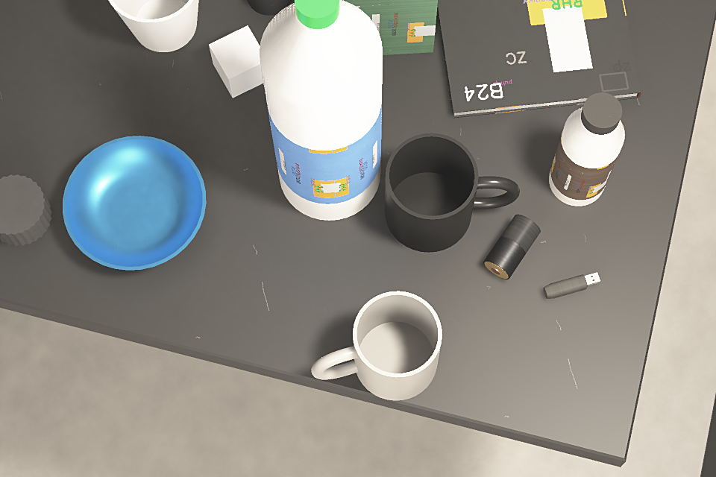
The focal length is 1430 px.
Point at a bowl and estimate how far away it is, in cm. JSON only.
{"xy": [134, 203], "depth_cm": 122.8}
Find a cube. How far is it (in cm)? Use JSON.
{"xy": [238, 61], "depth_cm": 123.4}
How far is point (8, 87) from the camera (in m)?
1.270
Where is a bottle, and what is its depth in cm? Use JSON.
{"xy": [588, 150], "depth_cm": 112.5}
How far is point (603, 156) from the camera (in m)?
1.129
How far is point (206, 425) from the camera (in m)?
1.902
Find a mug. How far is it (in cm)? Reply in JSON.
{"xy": [390, 347], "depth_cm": 118.4}
